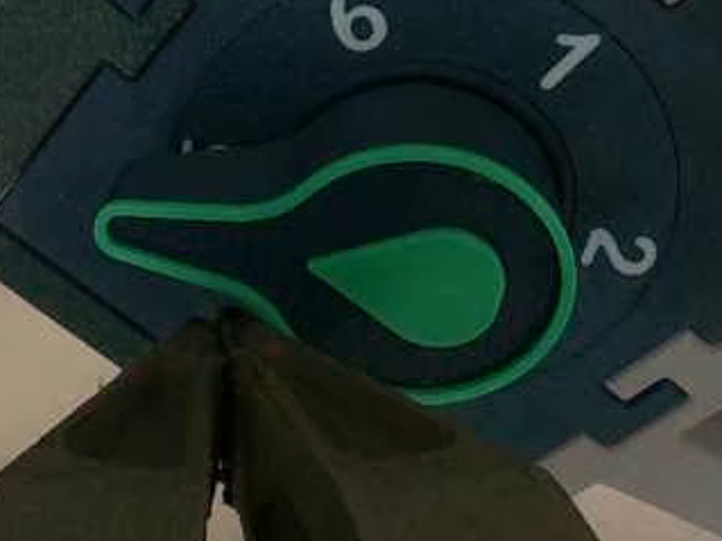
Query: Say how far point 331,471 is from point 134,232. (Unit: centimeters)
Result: 5.9 cm
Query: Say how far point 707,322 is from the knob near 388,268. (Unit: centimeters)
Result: 5.6 cm
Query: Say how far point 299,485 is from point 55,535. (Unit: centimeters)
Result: 2.8 cm
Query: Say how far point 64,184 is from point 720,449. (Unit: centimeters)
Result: 11.7 cm
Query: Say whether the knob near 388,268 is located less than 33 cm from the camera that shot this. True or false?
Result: true
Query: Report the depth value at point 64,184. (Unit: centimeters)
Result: 15.2 cm
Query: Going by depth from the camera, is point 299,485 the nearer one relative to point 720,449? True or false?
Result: true
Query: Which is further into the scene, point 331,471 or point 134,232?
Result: point 134,232
